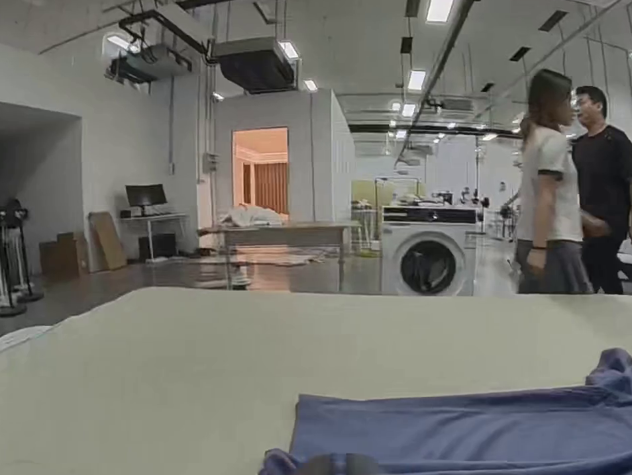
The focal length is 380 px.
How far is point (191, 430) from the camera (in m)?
0.469
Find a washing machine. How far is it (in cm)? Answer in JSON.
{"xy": [427, 242], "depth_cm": 231.6}
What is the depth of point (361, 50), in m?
8.384
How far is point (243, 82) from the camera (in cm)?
613.7
